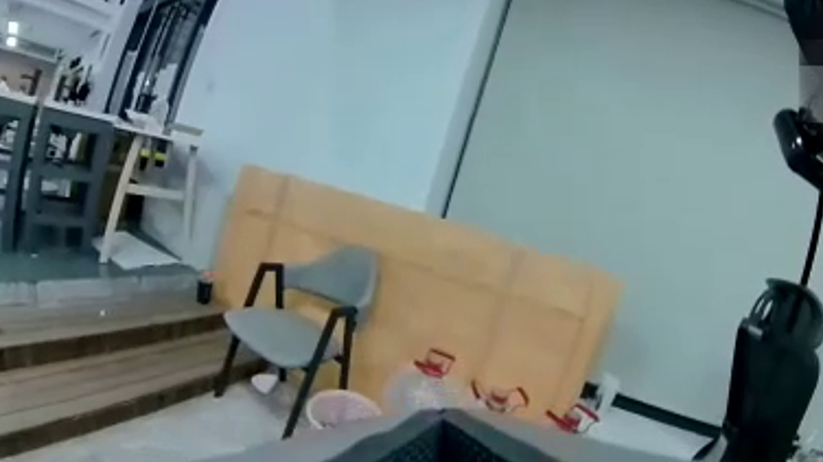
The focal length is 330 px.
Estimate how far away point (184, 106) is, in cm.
175.1
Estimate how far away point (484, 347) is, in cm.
112.8
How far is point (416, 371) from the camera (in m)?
1.028
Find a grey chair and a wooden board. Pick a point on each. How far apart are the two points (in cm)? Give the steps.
Grey chair: pixel (281, 333), depth ≈ 102.1 cm
Wooden board: pixel (436, 274), depth ≈ 118.8 cm
Gap across the image ≈ 55.1 cm
Depth gap = 118.8 - 102.1 = 16.7 cm
Total distance = √(gap across the image² + depth gap²) = √(55.1² + 16.7²) = 57.6 cm
